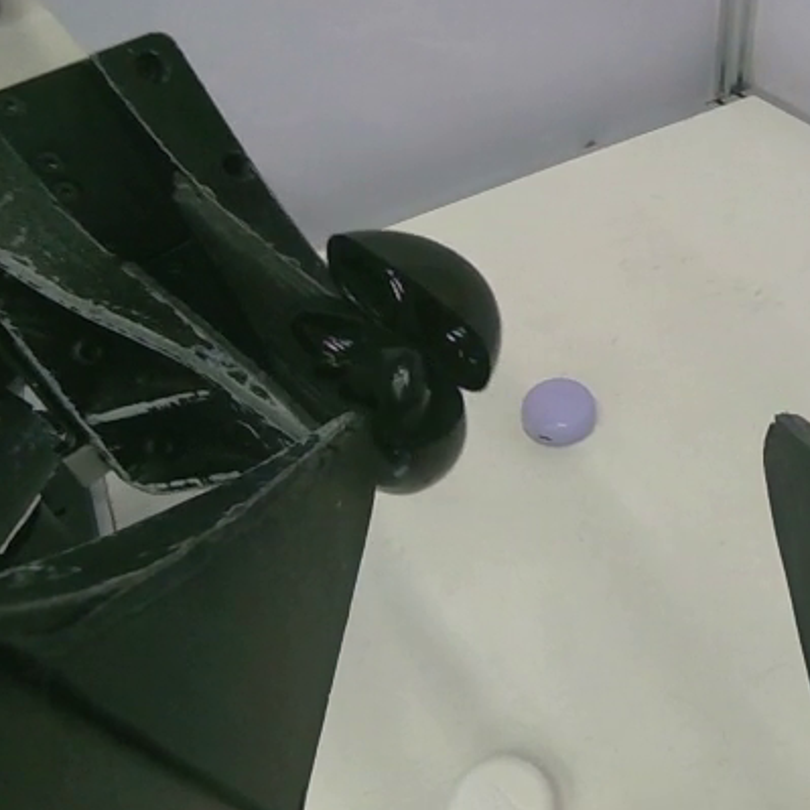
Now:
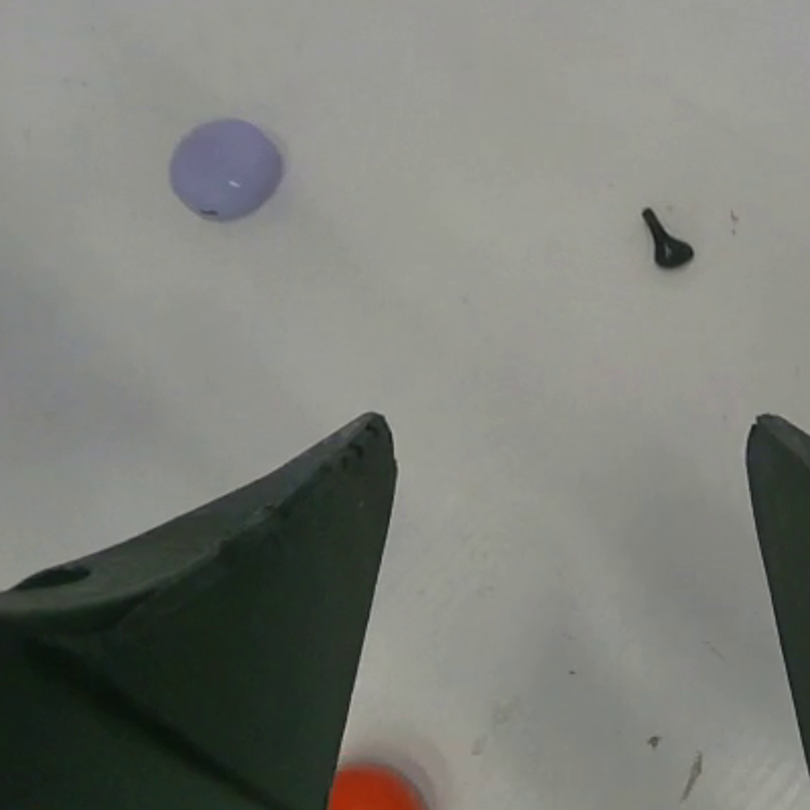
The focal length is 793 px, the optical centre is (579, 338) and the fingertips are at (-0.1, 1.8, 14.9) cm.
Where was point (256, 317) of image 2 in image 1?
[567, 517]
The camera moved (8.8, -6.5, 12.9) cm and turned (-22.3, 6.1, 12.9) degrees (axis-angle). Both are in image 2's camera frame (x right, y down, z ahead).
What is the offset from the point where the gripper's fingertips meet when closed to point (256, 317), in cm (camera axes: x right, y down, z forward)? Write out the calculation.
In image 1: (567, 517)
Lens distortion: small
Corrected for the turn = (567, 517) rotated by (22.3, -6.1, -12.9) degrees = (488, 214)
Parallax in x = 488 - 256 = 232 px
Pixels from centre = 488 - 579 = -91 px
Depth = (focal length * move right - pixels from centre * move ahead) / parallax = (793 * 8.8 - (-91) * 12.9) / 232 = (6978.4 - (-1173.9)) / 232 = 8152.3 / 232 = 35.1 cm
Right of the camera = (x - centre x) * depth / focal length = (256 - 579) * 35.1 / 793 = -14.3 cm
Down from the camera = (y - centre y) * depth / focal length = (317 - 338) * 35.1 / 793 = -0.9 cm
Offset = (right, down, depth) - fingertips = (-14.3, -0.9, 35.1) - (-0.1, 1.8, 14.9) = (-14.2, -2.7, 20.2) cm
Would the fingertips close on that exact spot? no
